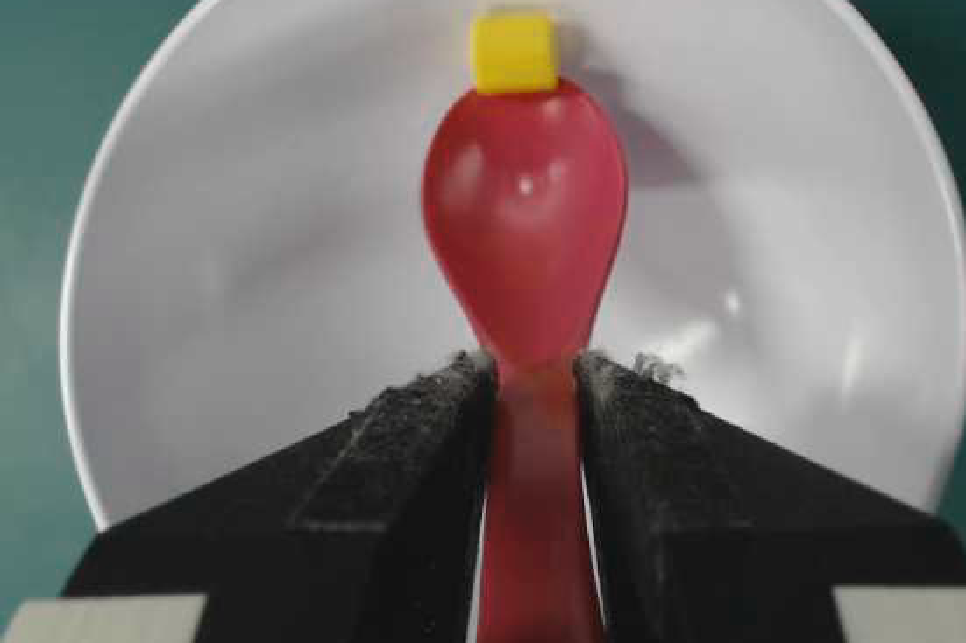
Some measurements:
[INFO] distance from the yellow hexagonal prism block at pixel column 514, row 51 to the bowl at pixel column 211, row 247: 0.070 metres
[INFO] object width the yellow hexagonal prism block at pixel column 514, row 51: 0.015 metres
